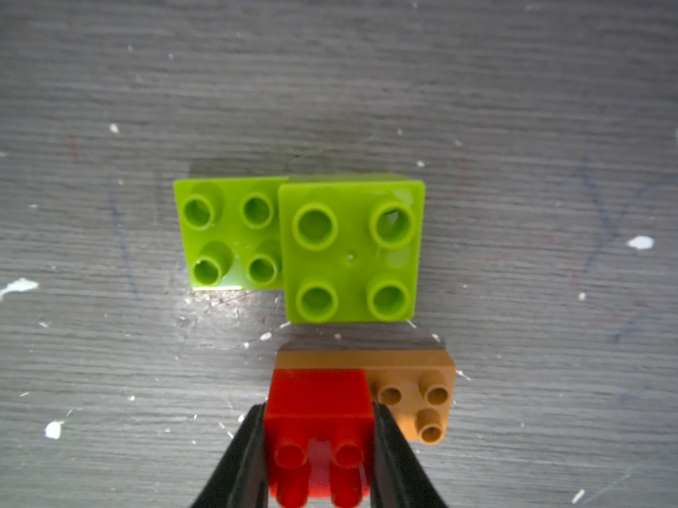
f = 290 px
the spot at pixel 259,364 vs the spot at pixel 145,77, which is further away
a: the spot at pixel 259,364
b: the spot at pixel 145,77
a
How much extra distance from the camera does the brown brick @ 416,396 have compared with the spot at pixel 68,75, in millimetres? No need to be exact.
25mm.
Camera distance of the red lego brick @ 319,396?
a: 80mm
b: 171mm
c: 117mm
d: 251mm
a
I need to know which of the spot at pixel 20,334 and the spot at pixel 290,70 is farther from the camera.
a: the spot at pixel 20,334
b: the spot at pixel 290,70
a
